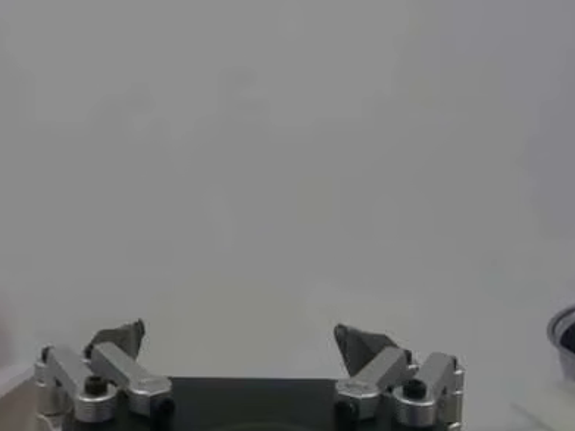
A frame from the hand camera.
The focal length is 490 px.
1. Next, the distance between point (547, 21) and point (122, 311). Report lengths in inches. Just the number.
27.2
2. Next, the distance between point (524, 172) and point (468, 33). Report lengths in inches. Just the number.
7.8
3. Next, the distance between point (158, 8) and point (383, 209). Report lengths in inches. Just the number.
16.4
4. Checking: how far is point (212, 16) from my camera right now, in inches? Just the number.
25.9
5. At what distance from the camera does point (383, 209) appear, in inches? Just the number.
26.5
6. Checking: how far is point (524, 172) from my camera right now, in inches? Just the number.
26.6
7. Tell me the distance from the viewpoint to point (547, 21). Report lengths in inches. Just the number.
26.4
